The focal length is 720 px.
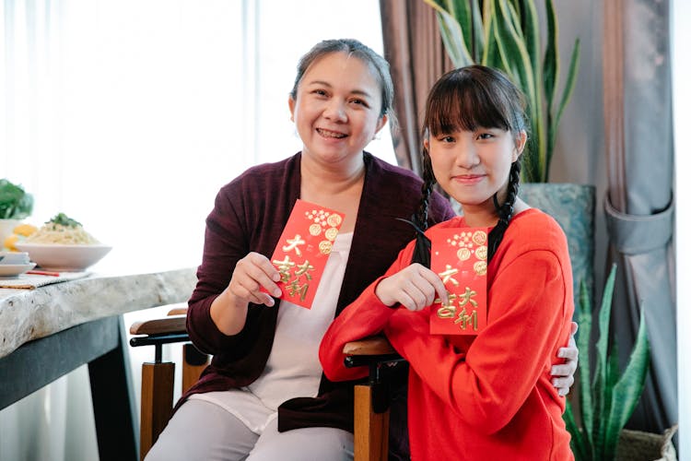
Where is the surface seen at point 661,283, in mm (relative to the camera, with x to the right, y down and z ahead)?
(1108, 185, 2508)

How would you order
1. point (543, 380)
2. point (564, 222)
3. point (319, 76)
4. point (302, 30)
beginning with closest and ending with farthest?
point (543, 380) → point (319, 76) → point (564, 222) → point (302, 30)

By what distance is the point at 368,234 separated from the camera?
5.26 ft

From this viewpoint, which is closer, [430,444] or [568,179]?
[430,444]

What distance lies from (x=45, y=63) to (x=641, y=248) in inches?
98.5

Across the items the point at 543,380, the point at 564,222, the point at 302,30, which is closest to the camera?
the point at 543,380

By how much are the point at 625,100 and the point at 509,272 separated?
5.06 ft

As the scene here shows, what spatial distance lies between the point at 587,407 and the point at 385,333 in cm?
122

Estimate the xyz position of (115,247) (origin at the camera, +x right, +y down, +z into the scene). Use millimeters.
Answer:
(-964, 71, 3004)

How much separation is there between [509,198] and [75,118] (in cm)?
232

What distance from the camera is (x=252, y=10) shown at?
2.98 meters

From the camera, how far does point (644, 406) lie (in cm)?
257

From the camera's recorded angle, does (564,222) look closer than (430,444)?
No

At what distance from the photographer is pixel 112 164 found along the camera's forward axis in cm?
305

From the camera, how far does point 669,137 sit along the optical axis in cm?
246

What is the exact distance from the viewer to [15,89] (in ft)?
9.98

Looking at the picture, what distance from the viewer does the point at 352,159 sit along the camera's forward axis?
1657 millimetres

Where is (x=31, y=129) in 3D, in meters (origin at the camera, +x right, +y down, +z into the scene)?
(-1.34, -0.43, 3.05)

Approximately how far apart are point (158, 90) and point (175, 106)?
103mm

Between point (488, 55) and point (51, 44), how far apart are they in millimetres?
1835

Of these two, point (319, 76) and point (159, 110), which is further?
point (159, 110)

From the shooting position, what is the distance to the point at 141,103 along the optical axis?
304 cm

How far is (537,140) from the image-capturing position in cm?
260
